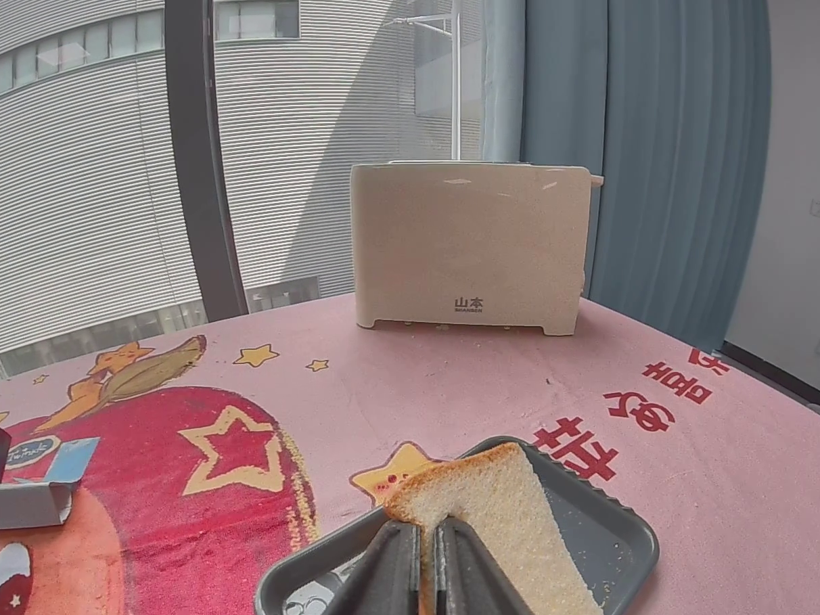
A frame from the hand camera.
<question>Tell me how wide the cream two-slot toaster is.</question>
<answer>147 mm</answer>
<question>Which sits further from the lens, the dark rectangular tray or the bread?</question>
<answer>the dark rectangular tray</answer>
<question>How much does the cream two-slot toaster measure along its longest side?</question>
<answer>218 mm</answer>
